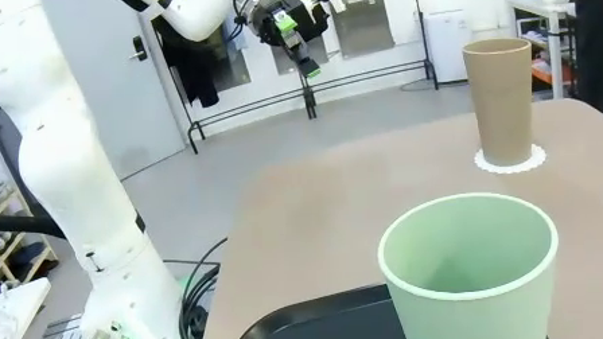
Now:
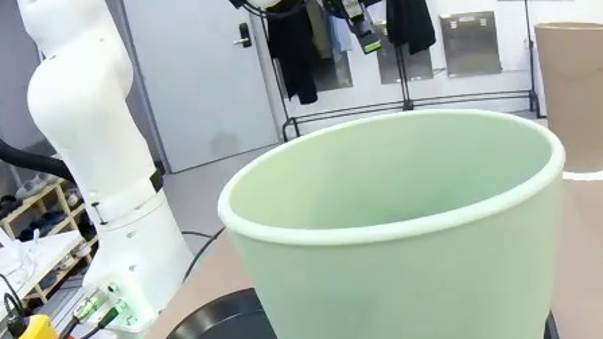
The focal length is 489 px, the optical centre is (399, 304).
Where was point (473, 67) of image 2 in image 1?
[366, 46]
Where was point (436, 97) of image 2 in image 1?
[334, 80]
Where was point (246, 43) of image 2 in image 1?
[142, 56]
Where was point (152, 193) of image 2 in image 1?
[139, 235]
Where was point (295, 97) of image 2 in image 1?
[196, 101]
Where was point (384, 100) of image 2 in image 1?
[283, 90]
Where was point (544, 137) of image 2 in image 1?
[541, 216]
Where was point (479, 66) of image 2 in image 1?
[372, 43]
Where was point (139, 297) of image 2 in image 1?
[142, 331]
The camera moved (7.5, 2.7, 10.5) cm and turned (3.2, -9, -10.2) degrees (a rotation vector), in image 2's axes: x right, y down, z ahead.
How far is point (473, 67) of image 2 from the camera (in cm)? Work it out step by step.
Match in image 1: (366, 46)
Lens distortion: too large to triangulate
Estimated depth ~ 348.3 cm
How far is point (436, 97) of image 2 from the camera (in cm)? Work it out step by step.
Match in image 1: (334, 80)
Lens distortion: too large to triangulate
Estimated depth ~ 363.0 cm
